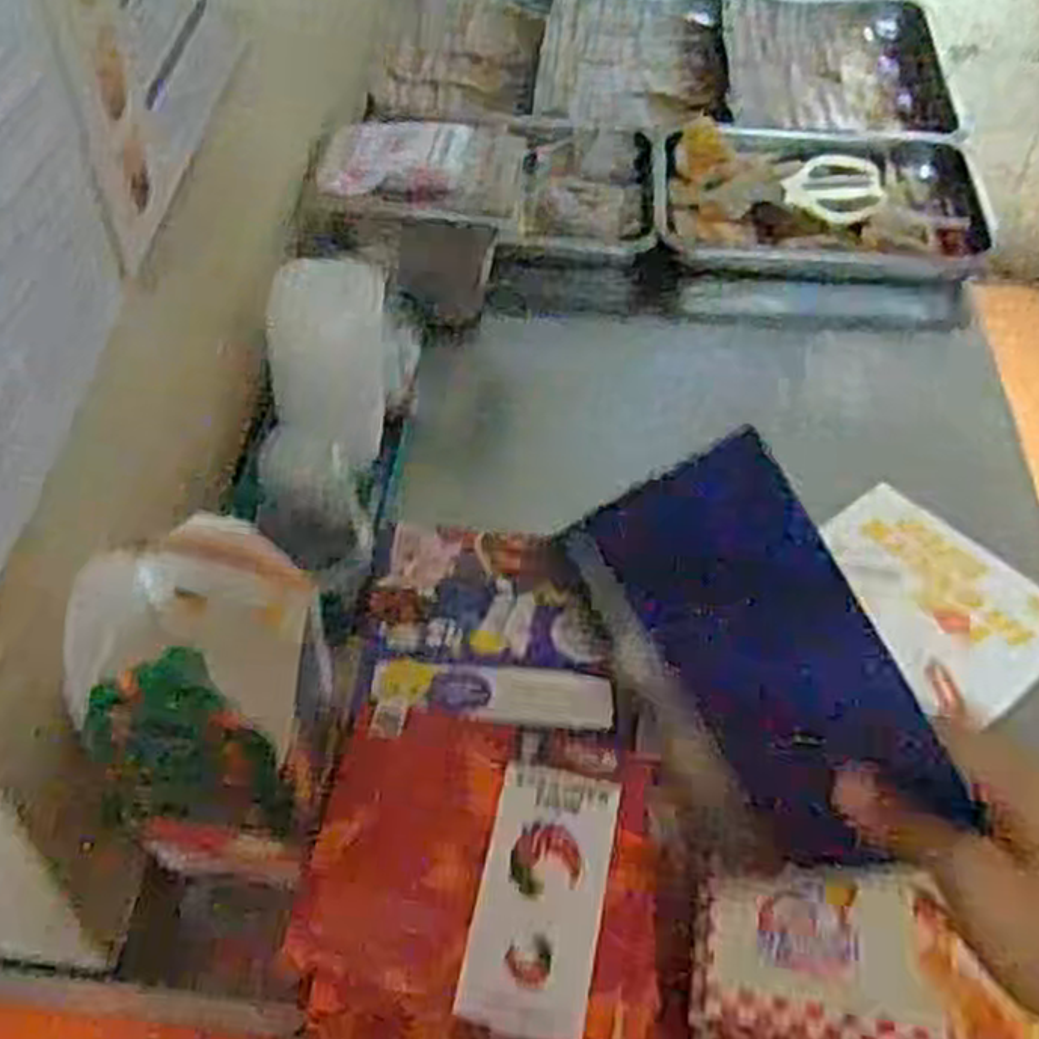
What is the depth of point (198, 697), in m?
0.533
